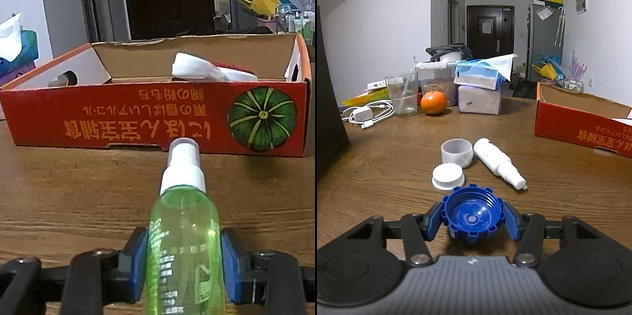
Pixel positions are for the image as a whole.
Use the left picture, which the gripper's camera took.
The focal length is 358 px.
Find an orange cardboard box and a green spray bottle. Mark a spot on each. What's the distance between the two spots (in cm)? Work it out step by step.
Orange cardboard box: at (155, 118), depth ≈ 32.6 cm
Green spray bottle: at (184, 238), depth ≈ 12.4 cm
Difference in the image plane ≈ 6.7 cm
Depth difference = 32.6 - 12.4 = 20.2 cm
Total distance = sqrt(difference in the image plane^2 + depth difference^2) = sqrt(6.7^2 + 20.2^2) = 21.3 cm
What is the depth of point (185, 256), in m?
0.118
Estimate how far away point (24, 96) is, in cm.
35.3
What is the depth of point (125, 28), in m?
4.569
